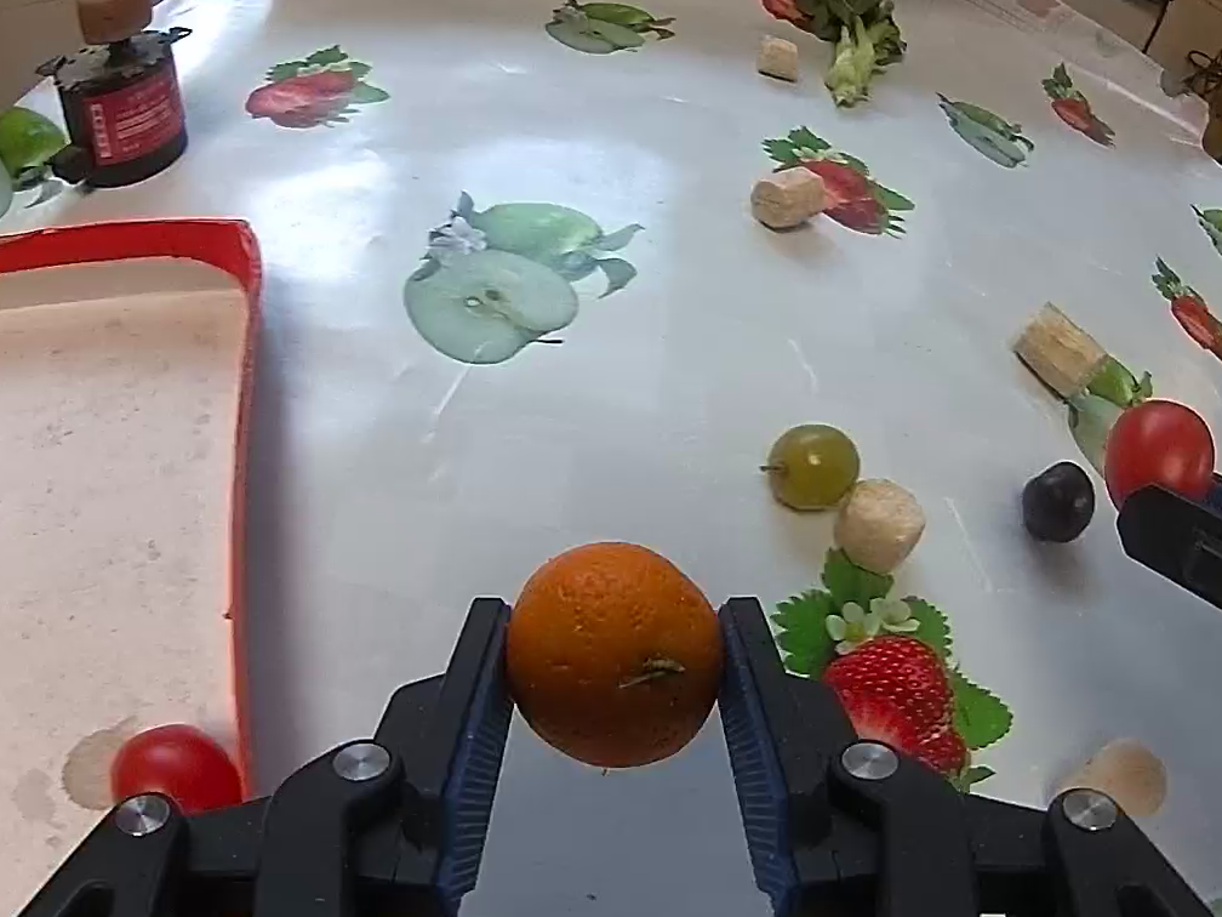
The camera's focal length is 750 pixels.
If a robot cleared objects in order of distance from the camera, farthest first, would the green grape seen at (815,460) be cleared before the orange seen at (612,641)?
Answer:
Yes.
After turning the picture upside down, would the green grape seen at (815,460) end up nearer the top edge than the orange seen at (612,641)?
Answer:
No.
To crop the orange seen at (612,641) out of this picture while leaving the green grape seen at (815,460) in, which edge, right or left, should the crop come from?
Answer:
Left.
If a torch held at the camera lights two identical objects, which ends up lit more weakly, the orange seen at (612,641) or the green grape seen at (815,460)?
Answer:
The green grape.
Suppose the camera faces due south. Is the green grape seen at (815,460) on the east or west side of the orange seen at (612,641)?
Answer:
West.
